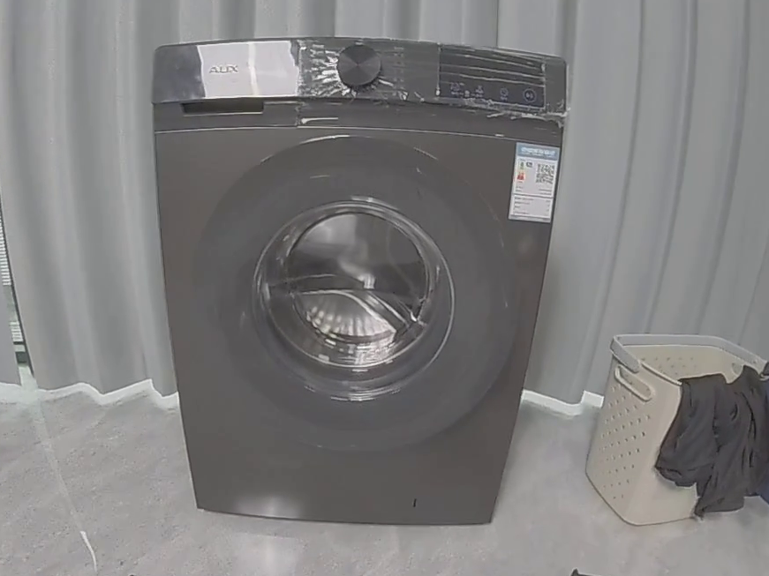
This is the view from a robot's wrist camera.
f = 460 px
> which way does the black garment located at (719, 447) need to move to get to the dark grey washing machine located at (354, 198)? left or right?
left
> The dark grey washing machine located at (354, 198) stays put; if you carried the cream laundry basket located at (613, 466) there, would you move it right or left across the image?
left
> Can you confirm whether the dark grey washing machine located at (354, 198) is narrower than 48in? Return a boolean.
true
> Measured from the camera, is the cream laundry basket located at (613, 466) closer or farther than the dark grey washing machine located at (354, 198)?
farther
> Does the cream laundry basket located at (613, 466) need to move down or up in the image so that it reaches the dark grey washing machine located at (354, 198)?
up
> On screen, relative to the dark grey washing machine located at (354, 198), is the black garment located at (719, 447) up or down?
down
